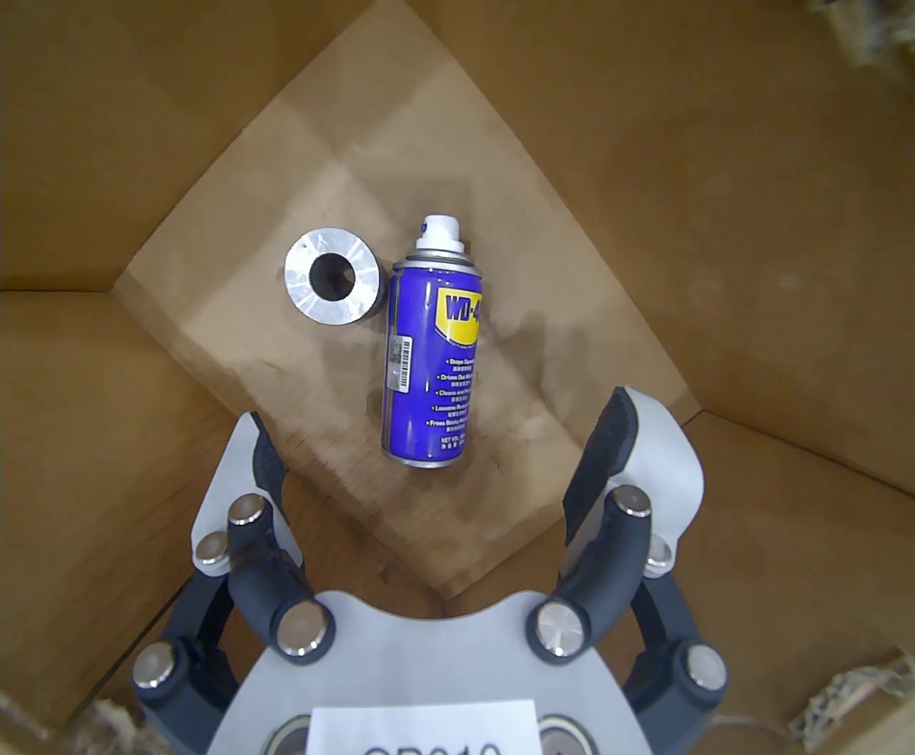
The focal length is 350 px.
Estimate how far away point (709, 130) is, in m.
0.09
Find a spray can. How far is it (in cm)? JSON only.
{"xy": [437, 287], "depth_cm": 14.3}
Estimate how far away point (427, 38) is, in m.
0.16
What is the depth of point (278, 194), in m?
0.18
